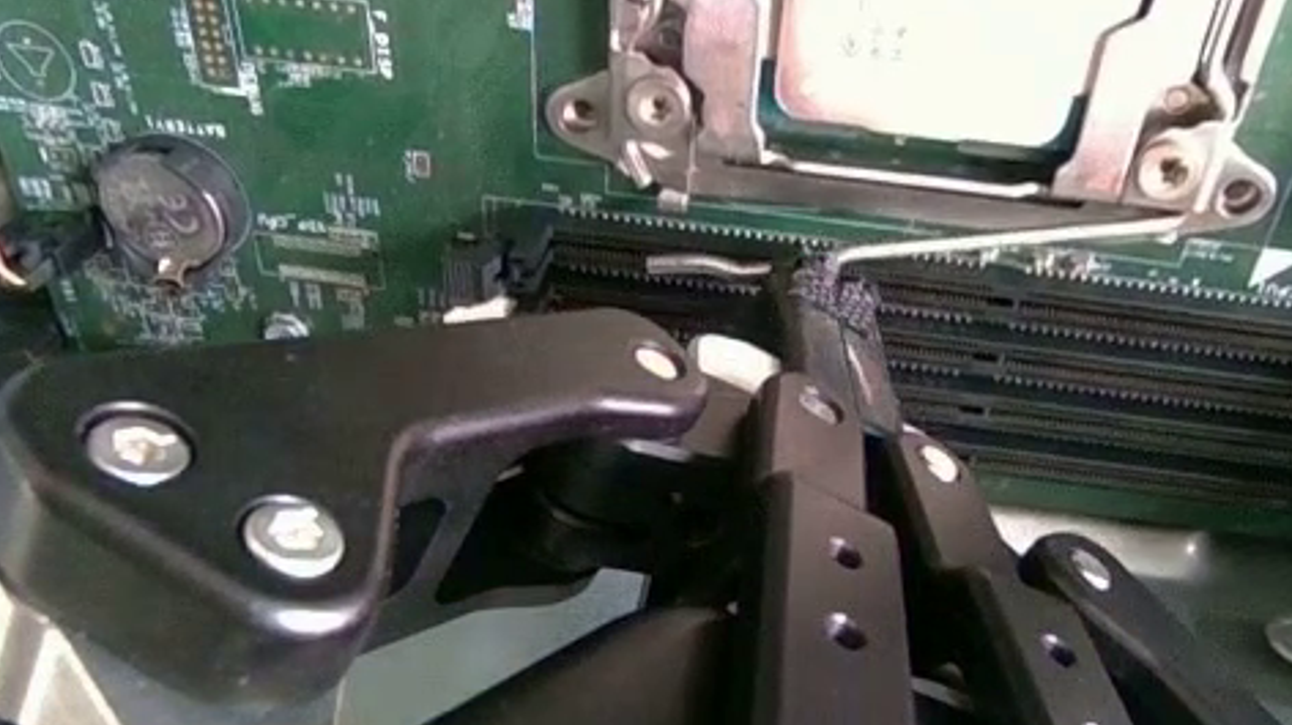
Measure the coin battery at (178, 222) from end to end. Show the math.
Real size ~ 2.2 cm
Edge pixels: (129, 141), (207, 270)
Size in pixels = sqrt((207 - 129)**2 + (270 - 141)**2) = 151 px
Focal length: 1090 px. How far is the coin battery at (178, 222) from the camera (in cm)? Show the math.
Distance = focal length * real size / size in pixels = 1090 * 2.2 / 151 = 15.9 cm
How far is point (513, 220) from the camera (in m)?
0.17
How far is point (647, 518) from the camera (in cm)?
11.4
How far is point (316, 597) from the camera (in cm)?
6.9
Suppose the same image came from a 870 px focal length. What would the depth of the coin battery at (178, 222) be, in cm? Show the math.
Distance = focal length * real size / size in pixels = 870 * 2.2 / 151 = 12.7 cm
